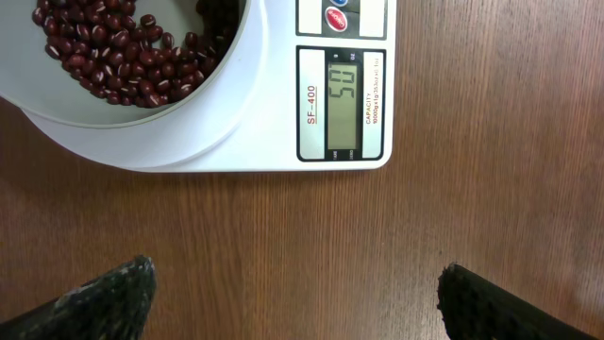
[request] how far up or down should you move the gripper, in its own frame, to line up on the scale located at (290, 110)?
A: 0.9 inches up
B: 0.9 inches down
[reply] A
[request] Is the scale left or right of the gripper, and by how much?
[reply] 0.3 inches to the left.
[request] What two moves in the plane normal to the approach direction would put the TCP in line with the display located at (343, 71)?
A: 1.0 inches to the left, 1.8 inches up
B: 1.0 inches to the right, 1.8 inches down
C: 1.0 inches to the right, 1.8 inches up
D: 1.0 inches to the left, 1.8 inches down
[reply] C
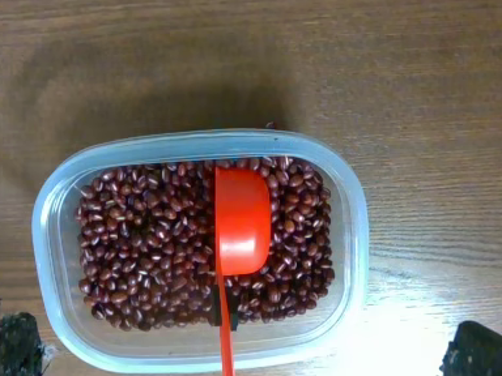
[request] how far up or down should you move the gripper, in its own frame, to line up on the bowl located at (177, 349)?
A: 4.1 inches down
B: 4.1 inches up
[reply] A
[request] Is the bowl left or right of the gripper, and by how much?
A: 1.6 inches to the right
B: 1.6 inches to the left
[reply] B
